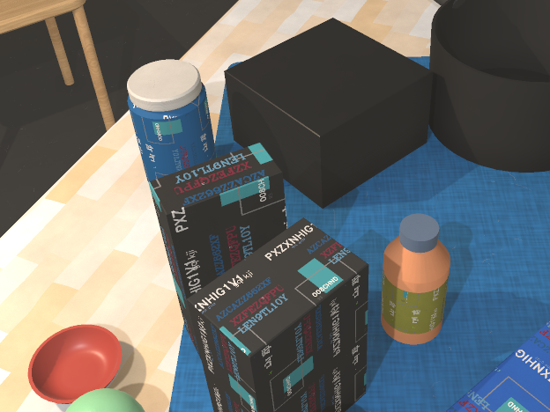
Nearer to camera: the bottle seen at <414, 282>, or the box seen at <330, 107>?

the bottle

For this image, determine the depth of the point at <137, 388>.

62.3 cm

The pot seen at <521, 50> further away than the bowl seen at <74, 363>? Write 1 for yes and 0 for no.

1

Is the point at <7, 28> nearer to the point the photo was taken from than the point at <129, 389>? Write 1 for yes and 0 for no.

0

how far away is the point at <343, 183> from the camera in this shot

75.9 cm

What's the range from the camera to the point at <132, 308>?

68.5 cm

